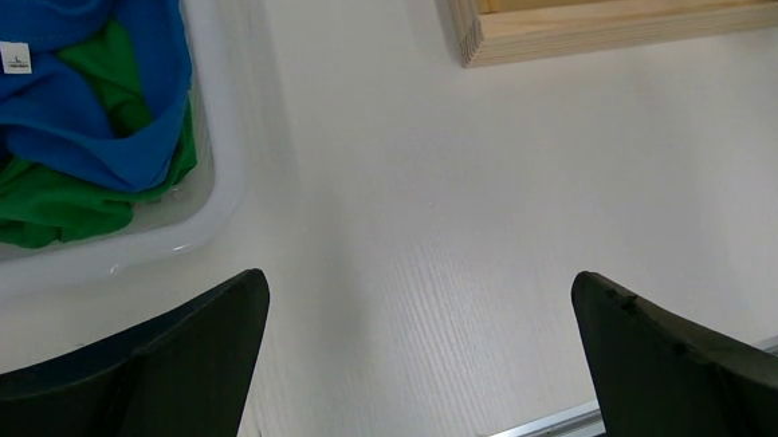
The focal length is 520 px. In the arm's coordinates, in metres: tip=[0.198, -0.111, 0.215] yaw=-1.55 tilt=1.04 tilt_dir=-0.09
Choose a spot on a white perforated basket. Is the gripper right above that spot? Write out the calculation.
White perforated basket: pixel (177, 223)
Where the gripper would land: (368, 297)
Error right in the image ≈ -0.096 m
Error up in the image ≈ 0.030 m
Image right, in the arm's axes = (cos(yaw), sin(yaw)) = (cos(-1.55), sin(-1.55)) = (0.021, -1.000)
Image up, in the arm's axes = (-sin(yaw), cos(yaw)) = (1.000, 0.021)
Move = error right × image right + error up × image up = -0.096 × (0.021, -1.000) + 0.030 × (1.000, 0.021) = (0.028, 0.097) m
Goal = tip + move = (0.198, -0.111) + (0.028, 0.097) = (0.226, -0.014) m
Length of the move = √(0.028² + 0.097²) = 0.101 m
Lined up (within 0.02 m)? 0.101 ≥ 0.02, so no
